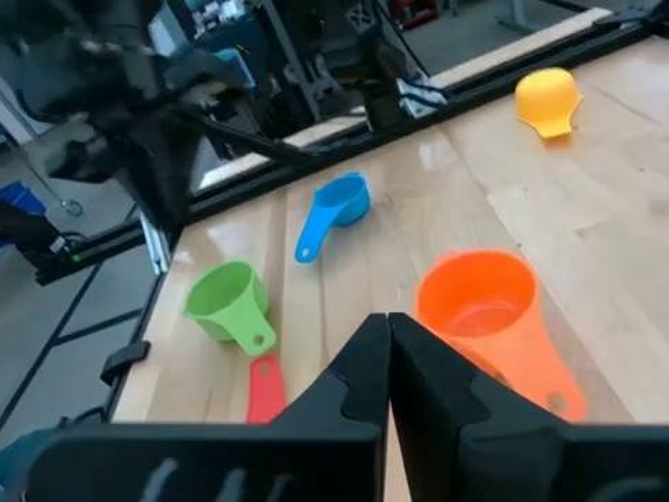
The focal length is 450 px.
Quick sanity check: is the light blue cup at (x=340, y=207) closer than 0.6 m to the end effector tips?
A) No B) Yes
B
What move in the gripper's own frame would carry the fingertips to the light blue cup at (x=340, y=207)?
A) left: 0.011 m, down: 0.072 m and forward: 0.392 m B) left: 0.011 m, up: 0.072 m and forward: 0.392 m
A
